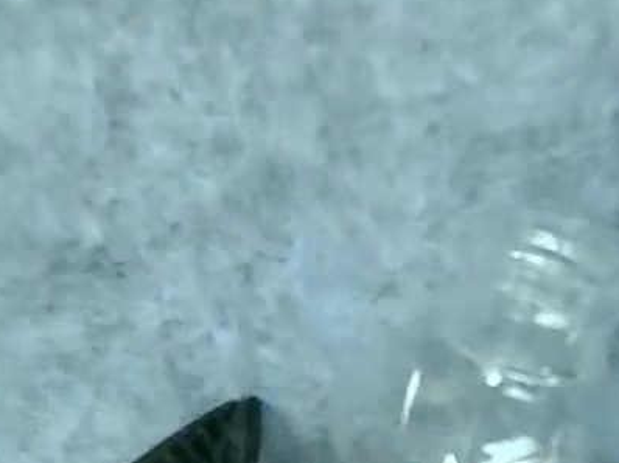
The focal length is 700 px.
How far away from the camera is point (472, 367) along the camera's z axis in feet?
0.335

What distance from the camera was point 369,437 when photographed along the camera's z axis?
0.109 meters

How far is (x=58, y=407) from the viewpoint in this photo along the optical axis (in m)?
0.115

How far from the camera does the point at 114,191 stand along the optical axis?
0.321 feet

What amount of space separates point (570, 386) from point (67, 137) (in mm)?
79

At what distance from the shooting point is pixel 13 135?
0.095 m

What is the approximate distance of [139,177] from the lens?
97mm

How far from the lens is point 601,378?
0.338ft

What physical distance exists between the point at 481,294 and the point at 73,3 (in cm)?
6.6

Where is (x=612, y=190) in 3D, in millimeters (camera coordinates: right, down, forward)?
(41, -5, 94)

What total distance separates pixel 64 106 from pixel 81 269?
0.079 feet

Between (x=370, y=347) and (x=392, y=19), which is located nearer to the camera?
(x=392, y=19)

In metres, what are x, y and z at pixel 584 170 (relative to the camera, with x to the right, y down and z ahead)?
(0.036, -0.008, 0.093)

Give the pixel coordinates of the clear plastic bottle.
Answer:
(475, 459)

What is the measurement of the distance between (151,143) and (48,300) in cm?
3.1

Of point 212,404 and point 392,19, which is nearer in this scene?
point 392,19

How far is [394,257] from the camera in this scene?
0.100m

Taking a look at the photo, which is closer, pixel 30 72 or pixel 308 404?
pixel 30 72
